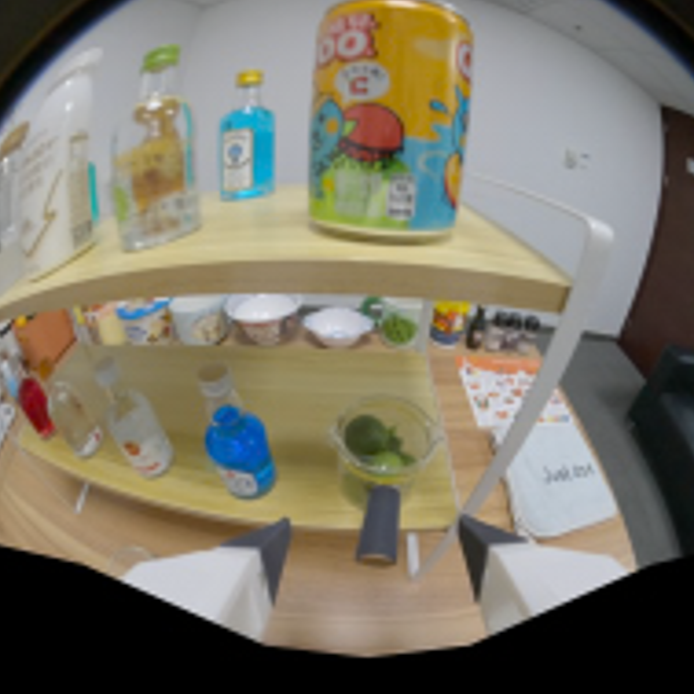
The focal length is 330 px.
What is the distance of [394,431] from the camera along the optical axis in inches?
6.93

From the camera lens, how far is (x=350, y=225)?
9.3 cm

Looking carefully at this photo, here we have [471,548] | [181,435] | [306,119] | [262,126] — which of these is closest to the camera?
[471,548]

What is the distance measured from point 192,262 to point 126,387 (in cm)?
28.4

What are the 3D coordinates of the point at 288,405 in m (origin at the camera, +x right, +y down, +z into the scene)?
(-0.051, 0.050, 0.272)

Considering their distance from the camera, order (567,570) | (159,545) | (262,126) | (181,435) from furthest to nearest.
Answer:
1. (159,545)
2. (181,435)
3. (262,126)
4. (567,570)

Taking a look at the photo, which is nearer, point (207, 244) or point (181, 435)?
point (207, 244)

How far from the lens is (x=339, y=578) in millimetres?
275

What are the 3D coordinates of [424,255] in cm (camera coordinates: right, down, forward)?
(2.2, -2.7, 9.0)

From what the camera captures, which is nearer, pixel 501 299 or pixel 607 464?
pixel 501 299

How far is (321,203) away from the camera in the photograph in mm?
95

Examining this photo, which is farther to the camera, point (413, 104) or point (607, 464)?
point (607, 464)

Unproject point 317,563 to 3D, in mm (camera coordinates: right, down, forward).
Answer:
(-36, 233, 289)

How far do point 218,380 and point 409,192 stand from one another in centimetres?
12.0

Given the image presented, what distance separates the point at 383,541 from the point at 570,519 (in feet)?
1.106

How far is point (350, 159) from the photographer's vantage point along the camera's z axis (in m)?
0.081

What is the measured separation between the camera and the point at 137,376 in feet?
0.977

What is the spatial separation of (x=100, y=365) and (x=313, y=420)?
172mm

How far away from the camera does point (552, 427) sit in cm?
42.6

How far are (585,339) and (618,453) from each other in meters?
1.267

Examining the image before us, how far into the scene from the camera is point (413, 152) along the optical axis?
0.077 metres

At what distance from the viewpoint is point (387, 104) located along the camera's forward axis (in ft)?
0.225

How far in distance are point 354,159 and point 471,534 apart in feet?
0.436
